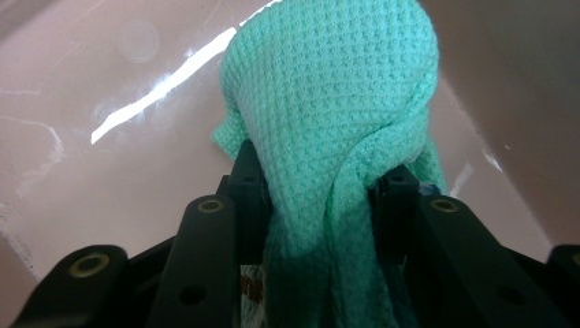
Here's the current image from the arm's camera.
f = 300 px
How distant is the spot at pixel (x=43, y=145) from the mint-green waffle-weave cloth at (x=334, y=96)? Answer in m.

approx. 0.114 m

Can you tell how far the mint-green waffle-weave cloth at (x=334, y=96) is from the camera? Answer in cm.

approx. 8.0 cm

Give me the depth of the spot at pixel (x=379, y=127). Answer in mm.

approx. 83 mm

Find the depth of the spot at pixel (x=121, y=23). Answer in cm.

approx. 11.2 cm

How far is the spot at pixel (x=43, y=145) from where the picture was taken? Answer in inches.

approx. 4.5 in

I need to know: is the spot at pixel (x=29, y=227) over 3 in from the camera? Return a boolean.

true

